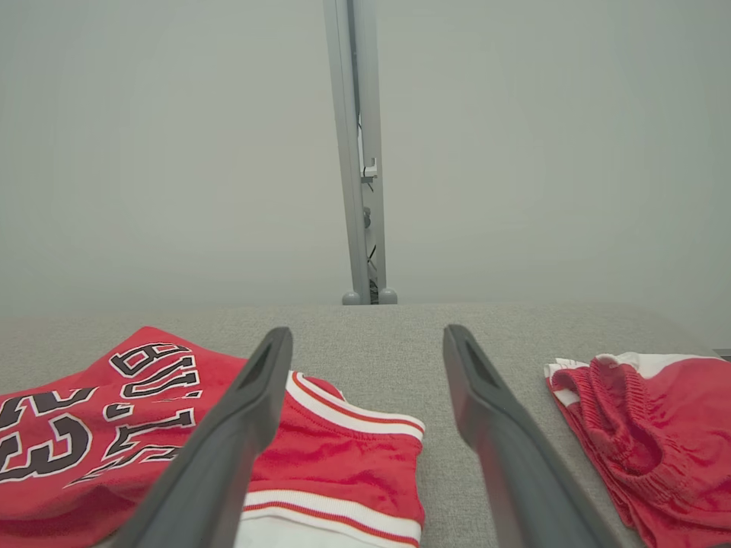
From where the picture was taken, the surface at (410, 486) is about 19.4 centimetres away.
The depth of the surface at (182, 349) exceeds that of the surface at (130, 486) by 10.6 centimetres.
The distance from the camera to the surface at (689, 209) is 67.6 centimetres.
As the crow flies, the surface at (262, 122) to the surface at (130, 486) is 60.7 centimetres.
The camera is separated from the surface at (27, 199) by 72.4 centimetres.
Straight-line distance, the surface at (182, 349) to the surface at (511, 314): 35.0 centimetres.
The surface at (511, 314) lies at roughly 43.8 centimetres from the camera.
